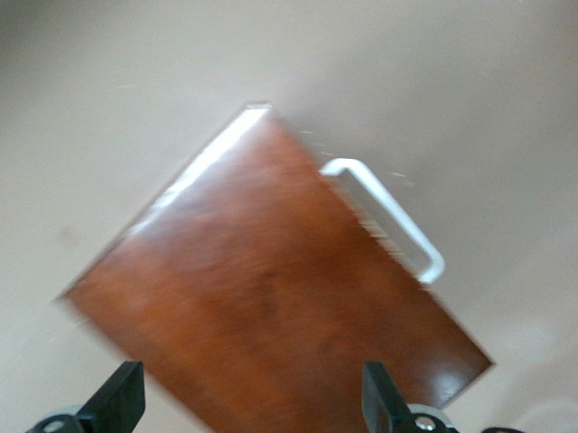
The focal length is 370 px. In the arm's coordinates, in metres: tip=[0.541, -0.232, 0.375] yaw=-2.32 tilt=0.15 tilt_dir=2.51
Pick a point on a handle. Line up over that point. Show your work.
Handle: pixel (358, 167)
Spot straight below the gripper: (262, 257)
Gap right in the image ~ 0.099 m
Gap up in the image ~ 0.074 m
Image right, in the arm's axes = (cos(yaw), sin(yaw)) = (cos(-2.32), sin(-2.32)) = (-0.681, -0.732)
Image up, in the arm's axes = (-sin(yaw), cos(yaw)) = (0.732, -0.681)
Move = gap right * image right + gap up * image up = 0.099 * (-0.681, -0.732) + 0.074 * (0.732, -0.681) = (-0.013, -0.123) m
Target = tip + move = (0.541, -0.232) + (-0.013, -0.123) = (0.528, -0.355) m
Length of the move = sqrt((-0.013)**2 + (-0.123)**2) = 0.124 m
Lined up already (within 0.02 m)? 0.124 >= 0.02, so no
